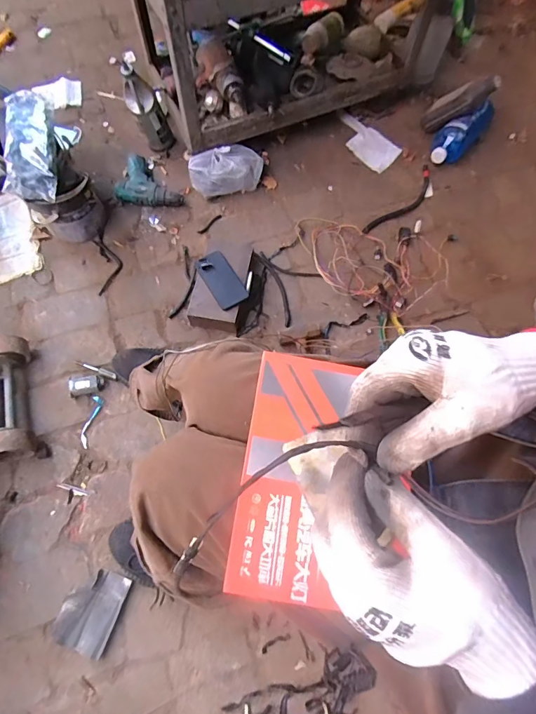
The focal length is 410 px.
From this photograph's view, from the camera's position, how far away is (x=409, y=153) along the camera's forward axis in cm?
116.4

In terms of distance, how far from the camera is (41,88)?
113.3cm

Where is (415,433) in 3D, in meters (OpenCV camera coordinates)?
(0.092, 0.048, 0.254)

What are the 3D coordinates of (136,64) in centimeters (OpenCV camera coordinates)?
(-39.9, -88.7, 123.3)

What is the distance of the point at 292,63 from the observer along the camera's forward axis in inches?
41.32

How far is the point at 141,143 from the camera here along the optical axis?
3.731ft

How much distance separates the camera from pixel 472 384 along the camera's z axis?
0.253m

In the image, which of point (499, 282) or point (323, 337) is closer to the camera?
point (323, 337)

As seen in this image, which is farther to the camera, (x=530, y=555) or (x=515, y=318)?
(x=515, y=318)

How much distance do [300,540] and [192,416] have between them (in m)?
0.200

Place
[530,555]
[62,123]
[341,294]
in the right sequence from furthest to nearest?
1. [62,123]
2. [341,294]
3. [530,555]

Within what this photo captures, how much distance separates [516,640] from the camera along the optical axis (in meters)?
0.217

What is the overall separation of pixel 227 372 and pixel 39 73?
1.280 m

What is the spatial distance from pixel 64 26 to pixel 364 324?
1278 millimetres

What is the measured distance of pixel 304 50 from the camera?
1058 millimetres

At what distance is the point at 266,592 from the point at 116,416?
66.7cm

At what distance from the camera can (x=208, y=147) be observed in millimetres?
1025

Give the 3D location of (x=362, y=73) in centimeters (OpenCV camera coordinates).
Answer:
(25.3, -76.0, 108.9)

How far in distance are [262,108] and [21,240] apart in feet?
2.249

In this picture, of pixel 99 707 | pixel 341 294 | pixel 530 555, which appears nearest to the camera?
pixel 530 555

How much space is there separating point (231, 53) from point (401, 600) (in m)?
1.161

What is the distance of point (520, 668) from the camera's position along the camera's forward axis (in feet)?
0.709

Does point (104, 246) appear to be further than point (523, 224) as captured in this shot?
No
